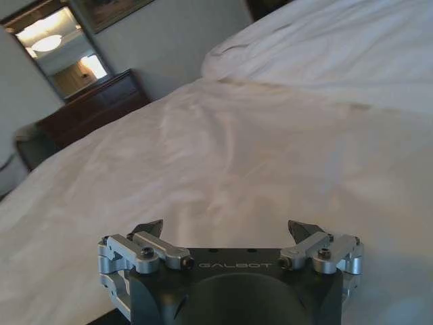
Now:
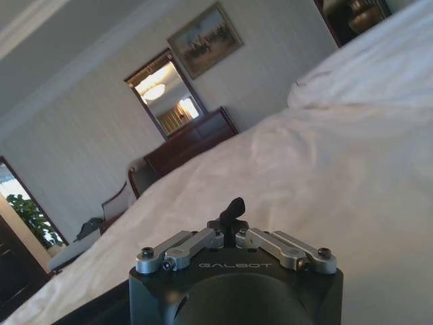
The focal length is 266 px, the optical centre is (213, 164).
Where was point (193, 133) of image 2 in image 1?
[97, 97]
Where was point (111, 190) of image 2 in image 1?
out of view
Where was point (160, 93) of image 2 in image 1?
[54, 45]
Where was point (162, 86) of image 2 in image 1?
[58, 36]
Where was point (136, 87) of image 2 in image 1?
[18, 34]
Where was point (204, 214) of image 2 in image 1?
[103, 211]
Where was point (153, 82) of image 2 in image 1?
[43, 29]
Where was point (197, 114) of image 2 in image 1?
[102, 75]
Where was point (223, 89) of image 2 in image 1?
[133, 49]
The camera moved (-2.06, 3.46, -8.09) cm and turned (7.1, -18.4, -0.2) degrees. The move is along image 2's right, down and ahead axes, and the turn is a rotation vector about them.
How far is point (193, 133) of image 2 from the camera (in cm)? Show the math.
Same point in image 1: (97, 97)
Lens distortion: small
Corrected for the turn = (97, 97) rotated by (-7.1, 18.4, 0.2) degrees = (191, 135)
Shift in x = 191 - 193 = -2 px, too small to triangulate
Estimated depth ≈ 316.5 cm
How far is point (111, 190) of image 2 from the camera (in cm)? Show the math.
Same point in image 1: out of view, so can't triangulate
Estimated depth ≈ 393.2 cm
